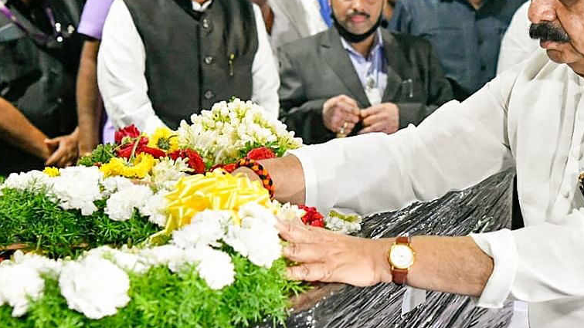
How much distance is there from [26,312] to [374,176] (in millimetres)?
1070

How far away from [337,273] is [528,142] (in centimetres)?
62

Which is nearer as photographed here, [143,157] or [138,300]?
[138,300]

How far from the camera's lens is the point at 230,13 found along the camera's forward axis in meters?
4.90

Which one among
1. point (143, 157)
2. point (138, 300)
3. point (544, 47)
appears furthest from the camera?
point (143, 157)

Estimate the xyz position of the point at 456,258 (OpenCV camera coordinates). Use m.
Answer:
(0.31, 0.18, 2.03)

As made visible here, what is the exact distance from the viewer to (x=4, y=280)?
173cm

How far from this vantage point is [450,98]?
5524 mm

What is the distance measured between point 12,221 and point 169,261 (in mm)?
642

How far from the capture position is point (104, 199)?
98.3 inches

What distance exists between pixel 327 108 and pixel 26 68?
5.02 feet

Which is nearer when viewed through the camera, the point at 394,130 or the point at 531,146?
the point at 531,146

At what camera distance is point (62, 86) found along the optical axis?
17.8 feet

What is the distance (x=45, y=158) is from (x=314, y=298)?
138 inches

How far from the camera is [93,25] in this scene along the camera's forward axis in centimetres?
515

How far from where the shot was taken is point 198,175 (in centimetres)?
232

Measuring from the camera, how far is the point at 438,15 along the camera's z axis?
20.5ft

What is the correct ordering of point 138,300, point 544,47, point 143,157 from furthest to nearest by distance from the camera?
point 143,157 → point 544,47 → point 138,300

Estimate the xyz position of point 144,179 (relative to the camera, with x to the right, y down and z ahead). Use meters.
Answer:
(-0.36, 0.04, 2.62)

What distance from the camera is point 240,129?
3.01 metres

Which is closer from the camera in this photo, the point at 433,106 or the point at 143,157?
the point at 143,157

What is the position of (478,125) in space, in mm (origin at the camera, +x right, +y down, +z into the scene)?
(451, -93, 2567)

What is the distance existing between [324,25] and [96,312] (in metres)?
4.43
